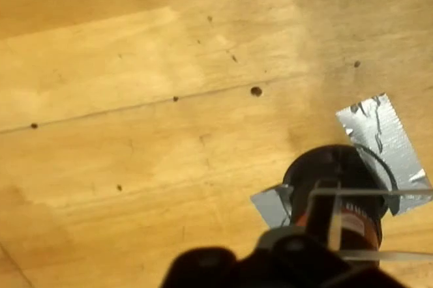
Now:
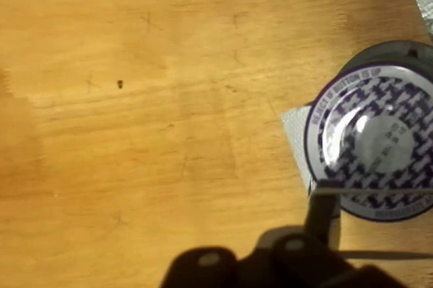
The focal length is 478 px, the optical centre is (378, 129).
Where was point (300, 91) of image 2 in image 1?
[261, 181]
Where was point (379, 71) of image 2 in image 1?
hidden
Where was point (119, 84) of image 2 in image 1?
[119, 188]
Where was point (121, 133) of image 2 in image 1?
[129, 218]
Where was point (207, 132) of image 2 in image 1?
[196, 211]
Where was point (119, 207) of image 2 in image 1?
[140, 261]
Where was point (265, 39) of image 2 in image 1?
[228, 150]
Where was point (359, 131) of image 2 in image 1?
out of view
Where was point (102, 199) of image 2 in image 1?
[126, 258]
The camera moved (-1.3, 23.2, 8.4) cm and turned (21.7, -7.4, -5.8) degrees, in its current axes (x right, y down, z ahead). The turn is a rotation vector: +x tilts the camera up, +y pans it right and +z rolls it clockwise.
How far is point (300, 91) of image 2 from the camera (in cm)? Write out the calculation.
In image 1: (261, 181)
Lens distortion: small
With the camera's turn undone = (261, 181) rotated by (-21.7, 7.4, 5.8) degrees = (301, 367)
Parallax in y = 367 - 91 = 276 px
Pixels from centre = 367 - 129 = 238 px
Depth = (focal length * move down - pixels from centre * move ahead) / parallax = (478 * 23.2 - 238 * 8.4) / 276 = (11089.6 - 1999.2) / 276 = 9090.4 / 276 = 32.9 cm
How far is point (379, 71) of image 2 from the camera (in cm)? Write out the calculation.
In image 1: hidden, so can't triangulate
Depth by eye ~ 18.8 cm
